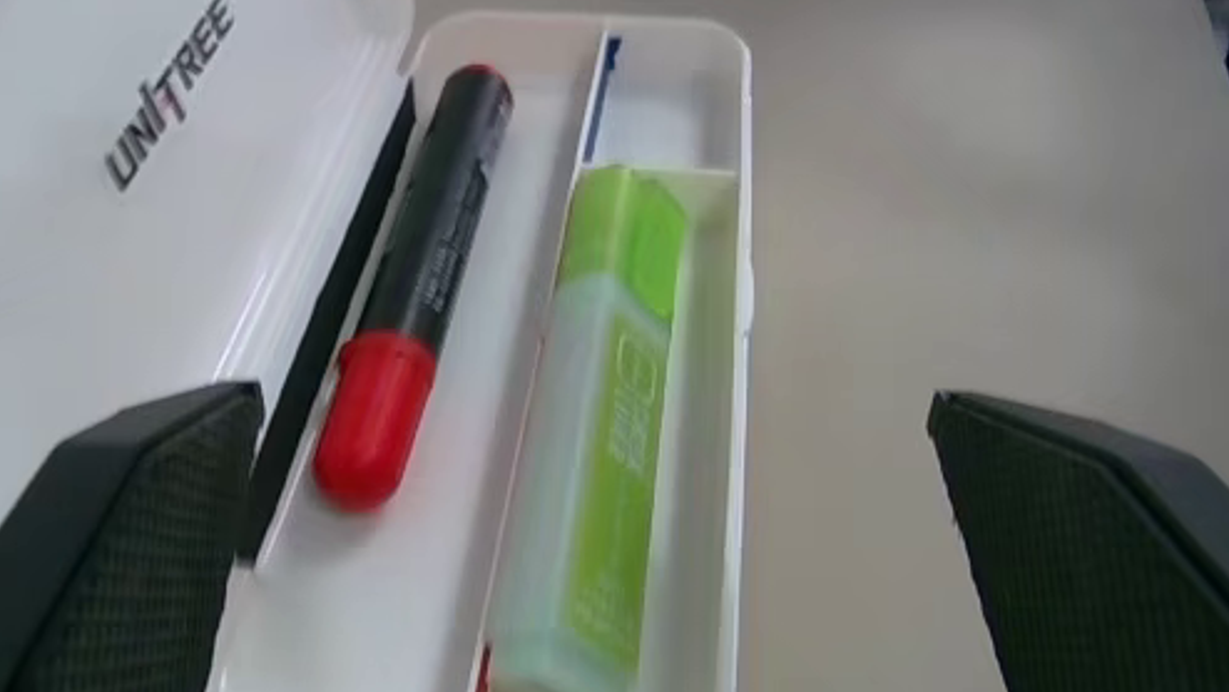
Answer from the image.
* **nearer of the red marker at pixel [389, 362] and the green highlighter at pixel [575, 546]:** green highlighter
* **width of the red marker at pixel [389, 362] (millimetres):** 17
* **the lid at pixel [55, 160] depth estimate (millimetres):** 150
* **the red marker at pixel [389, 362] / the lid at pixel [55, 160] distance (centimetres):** 7
